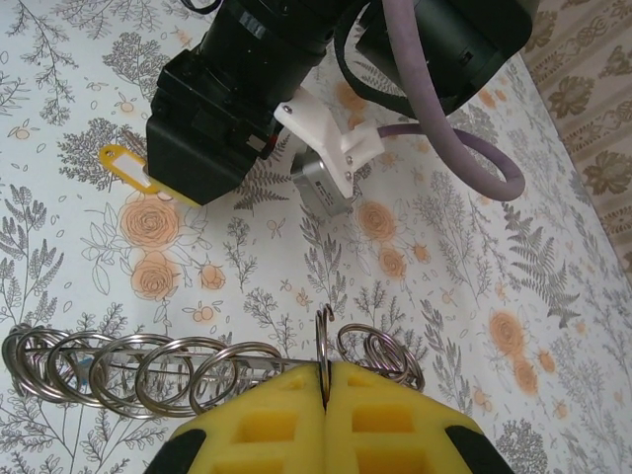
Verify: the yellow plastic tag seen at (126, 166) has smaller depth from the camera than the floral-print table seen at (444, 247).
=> yes
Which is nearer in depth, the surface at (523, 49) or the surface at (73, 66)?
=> the surface at (73, 66)
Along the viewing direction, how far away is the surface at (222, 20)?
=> 18.7 centimeters
